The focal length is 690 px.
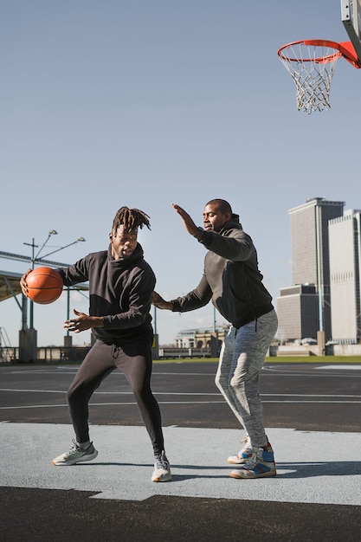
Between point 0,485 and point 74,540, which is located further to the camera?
point 0,485

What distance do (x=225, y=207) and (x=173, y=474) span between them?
214 centimetres

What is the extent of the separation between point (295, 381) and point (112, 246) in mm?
13658

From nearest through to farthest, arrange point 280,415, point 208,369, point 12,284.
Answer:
point 280,415, point 208,369, point 12,284

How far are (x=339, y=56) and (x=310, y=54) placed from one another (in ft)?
2.65

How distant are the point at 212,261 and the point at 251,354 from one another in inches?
33.0

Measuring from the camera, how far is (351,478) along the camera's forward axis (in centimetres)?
496

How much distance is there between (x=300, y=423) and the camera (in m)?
8.48

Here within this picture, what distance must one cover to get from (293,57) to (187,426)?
9199mm

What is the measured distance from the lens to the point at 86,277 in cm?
580

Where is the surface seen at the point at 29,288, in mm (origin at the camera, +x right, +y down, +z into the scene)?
(-1276, 150, 5809)

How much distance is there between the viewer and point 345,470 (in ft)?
17.3

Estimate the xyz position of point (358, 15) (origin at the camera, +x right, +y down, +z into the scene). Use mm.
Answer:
(2814, -4037, 10820)

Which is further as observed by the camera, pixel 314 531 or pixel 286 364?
pixel 286 364

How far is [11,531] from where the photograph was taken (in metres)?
3.68

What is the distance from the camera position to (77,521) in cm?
386

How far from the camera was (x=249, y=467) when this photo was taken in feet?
16.8

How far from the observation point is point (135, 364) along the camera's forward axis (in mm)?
5246

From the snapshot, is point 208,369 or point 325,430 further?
point 208,369

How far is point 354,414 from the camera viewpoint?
9492mm

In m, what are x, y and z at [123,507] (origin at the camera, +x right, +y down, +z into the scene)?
(-0.35, 1.44, 4.17)

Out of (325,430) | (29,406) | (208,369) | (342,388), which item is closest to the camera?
(325,430)

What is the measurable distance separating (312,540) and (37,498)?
189 centimetres
